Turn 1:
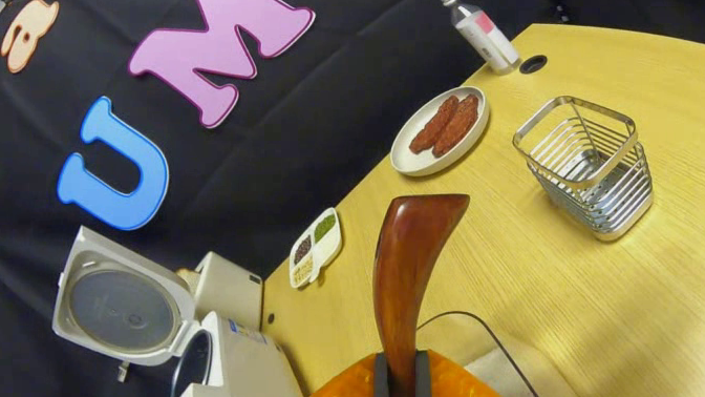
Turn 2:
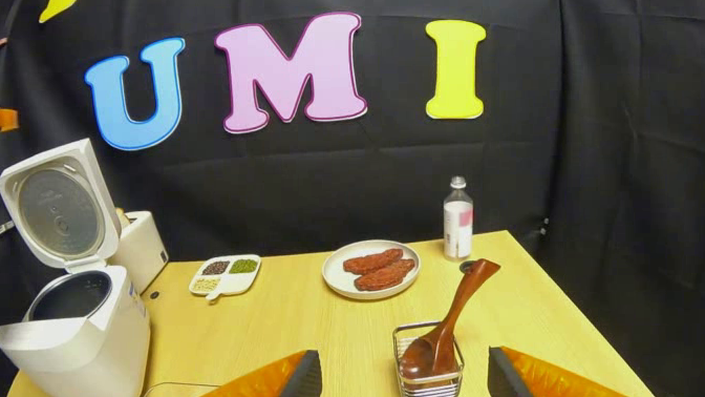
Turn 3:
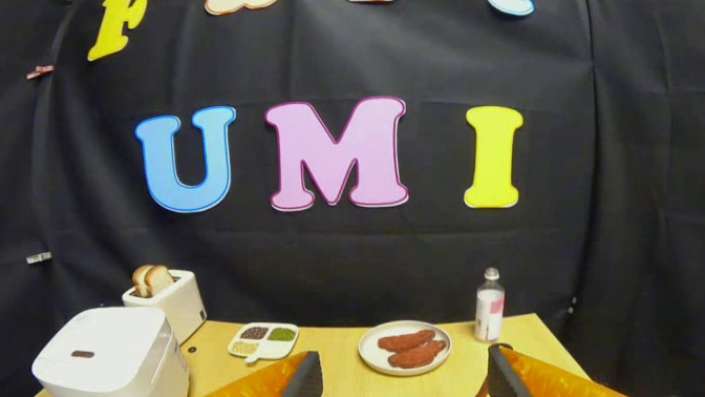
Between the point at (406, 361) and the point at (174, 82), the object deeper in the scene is the point at (174, 82).
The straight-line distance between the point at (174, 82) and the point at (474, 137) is 87.6 cm.
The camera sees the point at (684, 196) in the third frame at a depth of 51.9 cm.
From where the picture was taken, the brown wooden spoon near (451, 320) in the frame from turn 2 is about 35.9 cm away.
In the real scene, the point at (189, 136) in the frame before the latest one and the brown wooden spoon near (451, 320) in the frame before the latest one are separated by 76.6 cm, point to point.
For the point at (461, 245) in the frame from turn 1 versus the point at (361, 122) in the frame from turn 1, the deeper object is the point at (361, 122) in the frame from turn 1.
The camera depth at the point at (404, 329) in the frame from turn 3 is 73.2 cm.
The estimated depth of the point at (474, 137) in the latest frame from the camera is 85.7 cm.
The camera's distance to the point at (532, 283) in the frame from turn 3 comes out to 89.3 cm.
